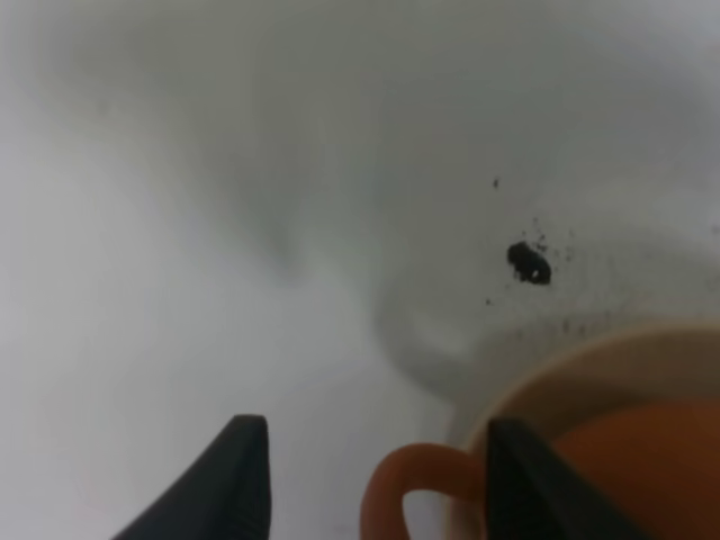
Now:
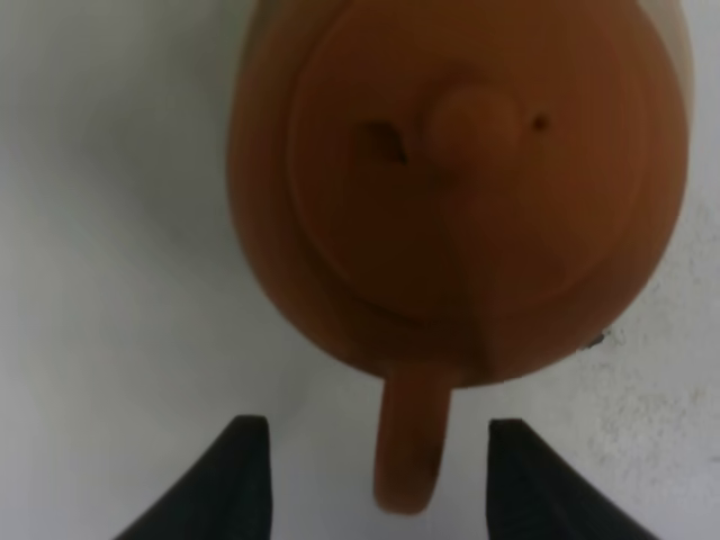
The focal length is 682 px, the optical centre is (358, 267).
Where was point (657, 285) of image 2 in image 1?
out of view
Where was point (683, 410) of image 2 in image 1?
out of view
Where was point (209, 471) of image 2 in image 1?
on the gripper
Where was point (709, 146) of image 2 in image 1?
out of view
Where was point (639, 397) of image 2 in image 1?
out of view
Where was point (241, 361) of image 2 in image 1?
out of view
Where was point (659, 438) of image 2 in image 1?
out of view
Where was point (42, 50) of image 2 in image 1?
[262, 363]
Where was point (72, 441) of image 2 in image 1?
out of view
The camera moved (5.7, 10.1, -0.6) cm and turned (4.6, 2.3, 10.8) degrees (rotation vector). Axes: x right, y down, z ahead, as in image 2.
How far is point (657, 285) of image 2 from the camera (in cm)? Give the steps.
In image 1: out of view, so can't triangulate
Estimated depth ≈ 18.0 cm
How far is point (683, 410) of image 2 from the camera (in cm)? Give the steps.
In image 1: out of view, so can't triangulate
Estimated depth ≈ 18.6 cm
